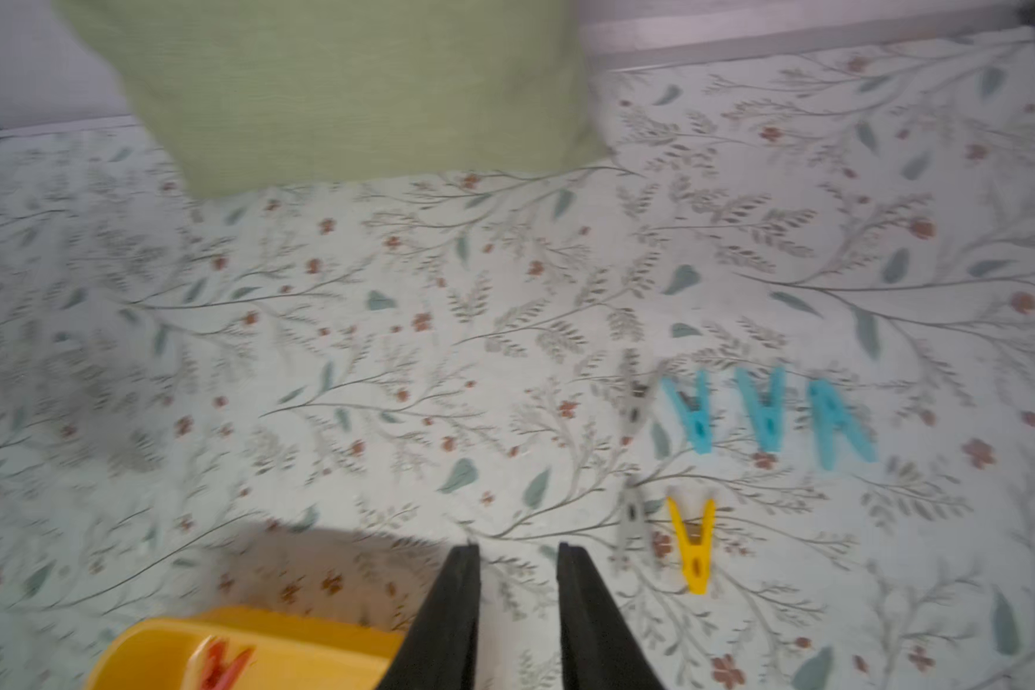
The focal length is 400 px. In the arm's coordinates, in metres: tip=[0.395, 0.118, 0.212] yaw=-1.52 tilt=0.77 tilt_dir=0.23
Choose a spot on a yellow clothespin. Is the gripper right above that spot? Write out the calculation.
Yellow clothespin: pixel (696, 553)
Where the gripper would land: (565, 506)
Offset right in the image ≈ 0.085 m
Offset up in the image ≈ -0.023 m
Image right, in the arm's axes = (cos(yaw), sin(yaw)) = (cos(-1.52), sin(-1.52)) = (0.051, -0.999)
Image up, in the arm's axes = (-sin(yaw), cos(yaw)) = (0.999, 0.051)
Move = offset right × image right + offset up × image up = 0.085 × (0.051, -0.999) + (-0.023) × (0.999, 0.051) = (-0.019, -0.086) m
New position = tip + move = (0.395, 0.118) + (-0.019, -0.086) = (0.376, 0.032) m
Length of the move = √((-0.019)² + (-0.086)²) = 0.088 m
Lined up (within 0.02 m)? 0.088 ≥ 0.02, so no
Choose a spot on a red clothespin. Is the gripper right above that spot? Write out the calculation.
Red clothespin: pixel (217, 678)
Where the gripper would land: (565, 506)
Offset right in the image ≈ -0.261 m
Offset up in the image ≈ -0.117 m
Image right, in the arm's axes = (cos(yaw), sin(yaw)) = (cos(-1.52), sin(-1.52)) = (0.051, -0.999)
Image up, in the arm's axes = (-sin(yaw), cos(yaw)) = (0.999, 0.051)
Move = offset right × image right + offset up × image up = -0.261 × (0.051, -0.999) + (-0.117) × (0.999, 0.051) = (-0.130, 0.255) m
New position = tip + move = (0.395, 0.118) + (-0.130, 0.255) = (0.265, 0.373) m
Length of the move = √((-0.130)² + 0.255²) = 0.286 m
Lined up (within 0.02 m)? 0.286 ≥ 0.02, so no
